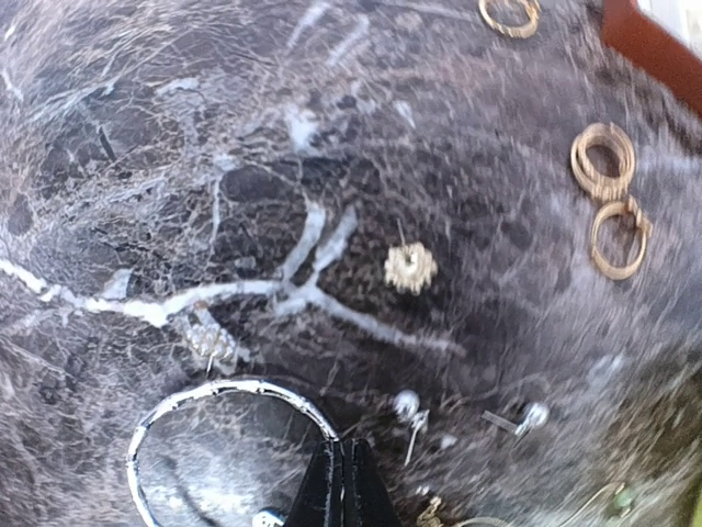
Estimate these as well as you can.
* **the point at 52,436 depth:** 10.1 centimetres
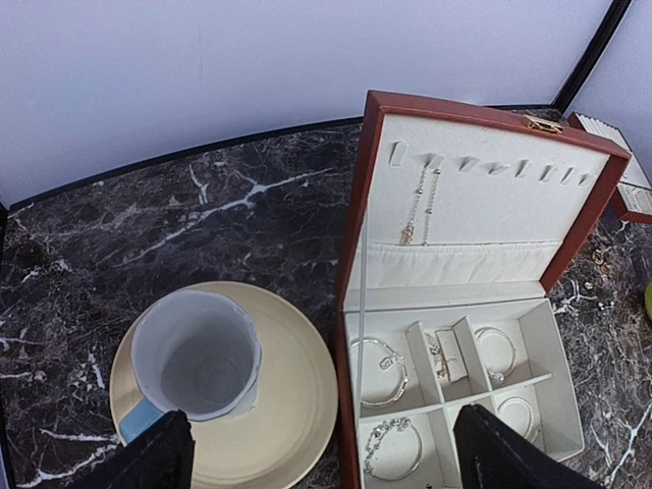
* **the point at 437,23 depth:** 42.4 centimetres
